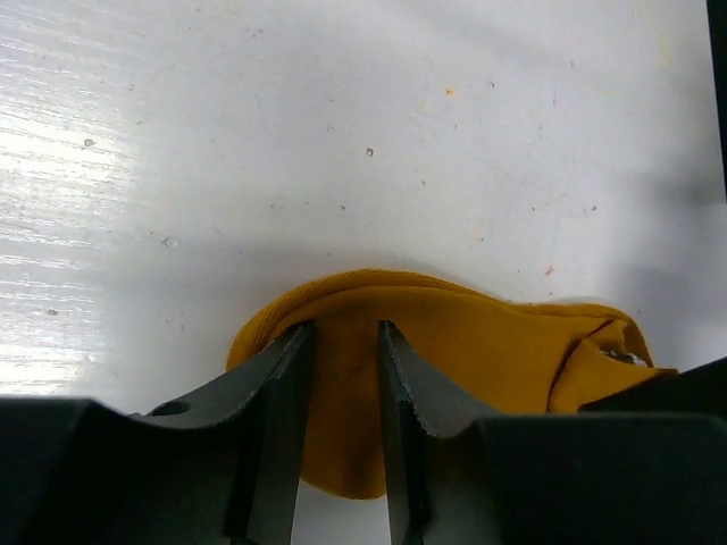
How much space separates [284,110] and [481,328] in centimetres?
11.1

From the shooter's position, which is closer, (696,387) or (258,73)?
(258,73)

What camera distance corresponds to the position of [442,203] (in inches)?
6.97

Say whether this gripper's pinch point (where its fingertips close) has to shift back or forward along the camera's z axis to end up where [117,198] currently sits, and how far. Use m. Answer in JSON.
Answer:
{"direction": "back", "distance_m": 0.021}

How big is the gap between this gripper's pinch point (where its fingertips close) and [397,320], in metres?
0.024

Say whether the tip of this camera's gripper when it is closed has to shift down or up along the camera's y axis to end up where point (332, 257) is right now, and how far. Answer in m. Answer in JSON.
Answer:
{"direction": "up", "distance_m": 0.024}

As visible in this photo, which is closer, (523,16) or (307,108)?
(307,108)

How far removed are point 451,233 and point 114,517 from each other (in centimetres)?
15.8

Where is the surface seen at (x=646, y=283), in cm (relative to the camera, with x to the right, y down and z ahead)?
(15.5, 0.4, 23.9)

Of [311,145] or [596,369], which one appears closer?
[311,145]

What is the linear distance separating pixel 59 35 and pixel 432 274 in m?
0.140

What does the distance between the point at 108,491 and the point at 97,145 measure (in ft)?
0.381

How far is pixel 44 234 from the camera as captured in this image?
4.76 inches

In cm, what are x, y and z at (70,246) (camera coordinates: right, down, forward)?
(-8.2, -0.8, 12.4)

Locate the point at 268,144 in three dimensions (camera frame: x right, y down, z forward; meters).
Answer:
(-0.031, -0.043, 0.145)

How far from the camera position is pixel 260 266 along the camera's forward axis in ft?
0.485

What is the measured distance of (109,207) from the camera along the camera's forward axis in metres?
0.127

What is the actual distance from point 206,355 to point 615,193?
8.08 inches

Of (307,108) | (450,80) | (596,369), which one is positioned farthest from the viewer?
(596,369)

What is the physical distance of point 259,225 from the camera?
0.480ft

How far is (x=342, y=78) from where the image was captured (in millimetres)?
155

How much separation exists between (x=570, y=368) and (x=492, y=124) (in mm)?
115

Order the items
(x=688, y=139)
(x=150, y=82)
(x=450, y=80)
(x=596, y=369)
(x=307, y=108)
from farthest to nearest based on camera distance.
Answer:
(x=688, y=139) → (x=596, y=369) → (x=450, y=80) → (x=307, y=108) → (x=150, y=82)

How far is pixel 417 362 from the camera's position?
0.103 m

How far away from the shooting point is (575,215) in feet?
0.690

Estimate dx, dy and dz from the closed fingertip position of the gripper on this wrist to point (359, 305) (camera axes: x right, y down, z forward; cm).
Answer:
(0.5, -0.7, 0.8)

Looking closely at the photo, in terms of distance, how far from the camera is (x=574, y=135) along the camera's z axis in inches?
8.10
